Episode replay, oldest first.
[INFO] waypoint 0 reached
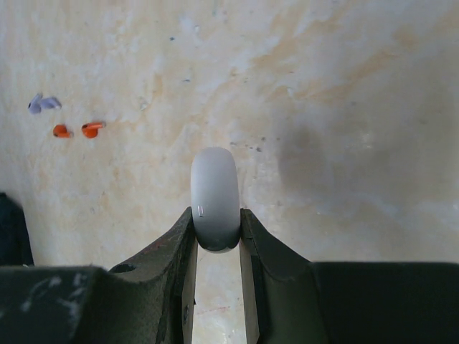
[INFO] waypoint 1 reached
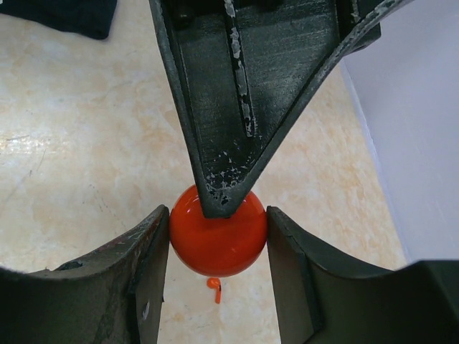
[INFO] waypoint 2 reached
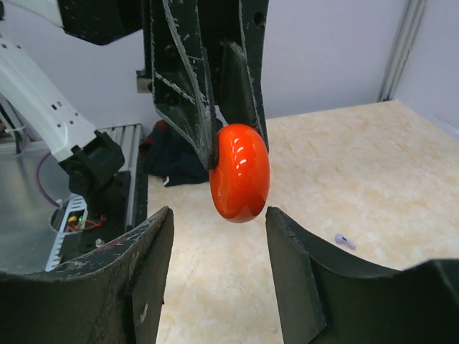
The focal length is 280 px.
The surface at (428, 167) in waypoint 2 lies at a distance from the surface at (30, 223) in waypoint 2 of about 31.0 in.
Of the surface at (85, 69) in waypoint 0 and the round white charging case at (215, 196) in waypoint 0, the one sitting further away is the surface at (85, 69) in waypoint 0.
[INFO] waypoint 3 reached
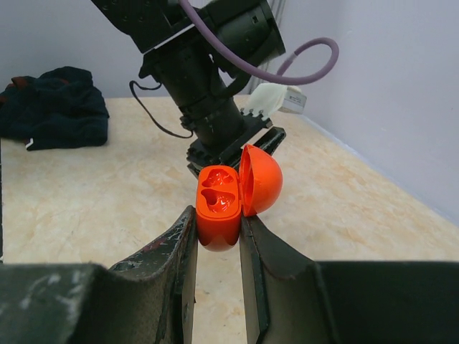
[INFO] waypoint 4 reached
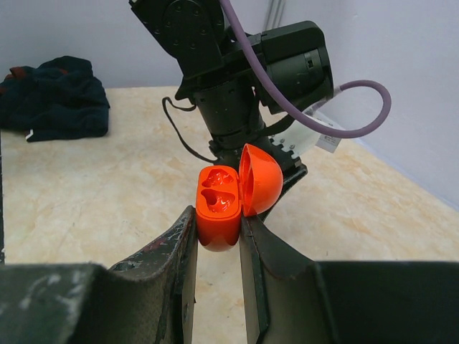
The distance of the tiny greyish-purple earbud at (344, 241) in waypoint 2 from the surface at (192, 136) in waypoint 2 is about 14.7 in.
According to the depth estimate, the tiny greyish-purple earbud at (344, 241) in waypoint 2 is 17.5 in from the camera.
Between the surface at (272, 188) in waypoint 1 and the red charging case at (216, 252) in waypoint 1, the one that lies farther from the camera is the surface at (272, 188) in waypoint 1.
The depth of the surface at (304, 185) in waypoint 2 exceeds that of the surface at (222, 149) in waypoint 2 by 16.7 in.
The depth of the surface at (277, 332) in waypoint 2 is 13.9 in.
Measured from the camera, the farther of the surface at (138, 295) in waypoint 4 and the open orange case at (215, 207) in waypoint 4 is the open orange case at (215, 207) in waypoint 4.
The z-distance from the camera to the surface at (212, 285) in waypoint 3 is 13.2 in.
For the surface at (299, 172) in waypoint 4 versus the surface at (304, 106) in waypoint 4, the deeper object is the surface at (299, 172) in waypoint 4.
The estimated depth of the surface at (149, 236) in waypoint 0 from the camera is 10.7 in.
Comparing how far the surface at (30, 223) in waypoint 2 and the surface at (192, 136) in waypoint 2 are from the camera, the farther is the surface at (30, 223) in waypoint 2.
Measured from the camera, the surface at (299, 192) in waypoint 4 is 19.3 in away.
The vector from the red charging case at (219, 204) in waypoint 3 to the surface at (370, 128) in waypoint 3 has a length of 26.0 in.
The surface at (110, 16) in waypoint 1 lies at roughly 15.1 in from the camera.
